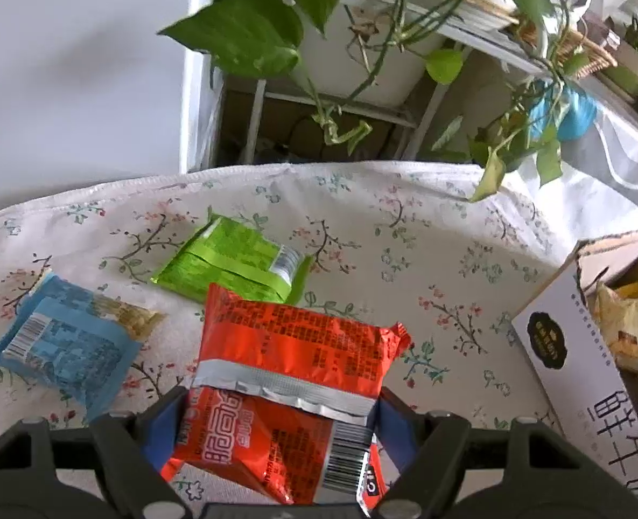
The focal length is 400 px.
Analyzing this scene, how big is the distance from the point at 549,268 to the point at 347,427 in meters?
0.311

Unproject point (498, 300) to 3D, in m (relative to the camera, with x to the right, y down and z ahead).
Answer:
(0.141, 0.029, 0.291)

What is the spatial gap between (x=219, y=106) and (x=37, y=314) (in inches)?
15.27

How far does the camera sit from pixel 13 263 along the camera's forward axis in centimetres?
20.7

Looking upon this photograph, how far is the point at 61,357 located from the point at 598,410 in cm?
30.6

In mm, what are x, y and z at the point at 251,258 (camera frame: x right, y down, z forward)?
(-40, -1, 238)

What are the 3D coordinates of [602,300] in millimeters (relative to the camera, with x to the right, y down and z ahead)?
(229, 26, 262)

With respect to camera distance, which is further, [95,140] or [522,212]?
[522,212]

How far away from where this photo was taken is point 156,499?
0.186ft

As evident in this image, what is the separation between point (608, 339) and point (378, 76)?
442 millimetres

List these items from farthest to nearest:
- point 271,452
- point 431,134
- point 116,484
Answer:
point 431,134 > point 271,452 > point 116,484

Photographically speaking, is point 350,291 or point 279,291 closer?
point 279,291

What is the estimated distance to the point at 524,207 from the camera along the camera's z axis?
0.410 meters

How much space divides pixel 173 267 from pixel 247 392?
120 mm

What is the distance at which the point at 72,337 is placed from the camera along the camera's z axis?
0.552ft

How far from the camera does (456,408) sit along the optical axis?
0.218 meters

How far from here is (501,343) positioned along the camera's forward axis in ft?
0.858

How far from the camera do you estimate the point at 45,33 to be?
0.589 feet

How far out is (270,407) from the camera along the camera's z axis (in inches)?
4.90

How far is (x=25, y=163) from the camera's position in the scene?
0.821 feet

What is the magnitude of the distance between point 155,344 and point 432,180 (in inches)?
11.96

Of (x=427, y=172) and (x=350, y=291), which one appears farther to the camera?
(x=427, y=172)

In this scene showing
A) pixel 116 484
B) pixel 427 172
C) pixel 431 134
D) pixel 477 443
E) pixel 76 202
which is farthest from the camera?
pixel 431 134
